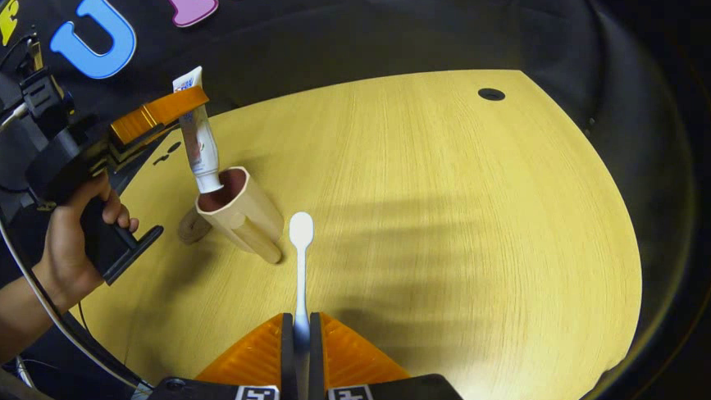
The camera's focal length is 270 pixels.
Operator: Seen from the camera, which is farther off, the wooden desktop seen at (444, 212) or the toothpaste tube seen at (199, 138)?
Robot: The wooden desktop.
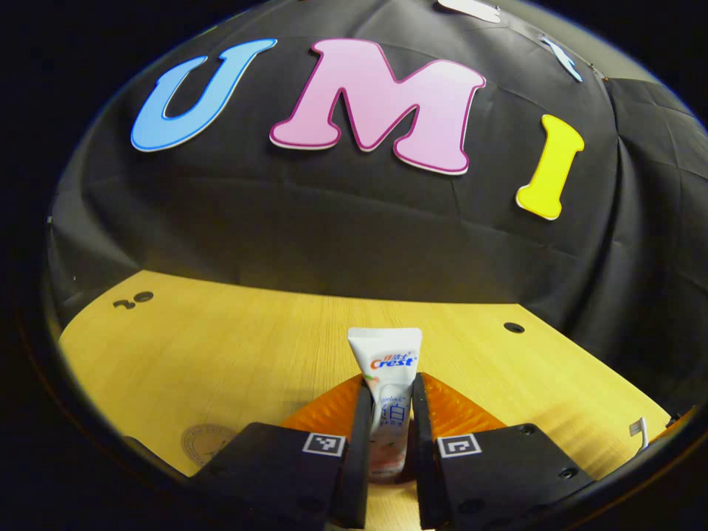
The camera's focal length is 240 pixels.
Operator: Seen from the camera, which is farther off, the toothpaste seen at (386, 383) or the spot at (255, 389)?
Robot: The spot at (255, 389).
